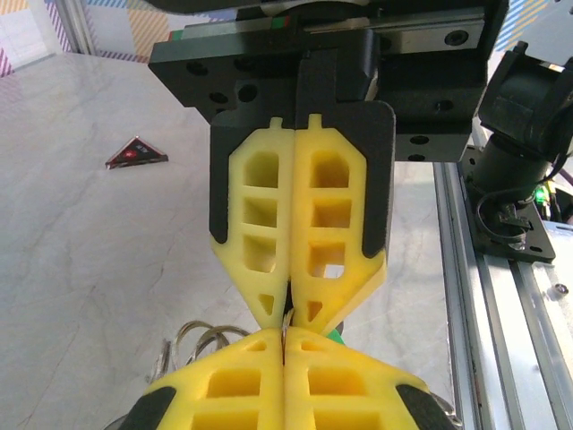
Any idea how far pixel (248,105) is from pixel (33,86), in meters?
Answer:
0.639 m
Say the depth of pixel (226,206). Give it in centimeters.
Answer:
10.3 cm
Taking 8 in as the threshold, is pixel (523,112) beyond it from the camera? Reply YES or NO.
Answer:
YES
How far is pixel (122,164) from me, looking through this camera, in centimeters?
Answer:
40.9 cm
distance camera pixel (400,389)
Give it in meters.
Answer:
0.062 m
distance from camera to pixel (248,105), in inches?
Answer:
4.1 in
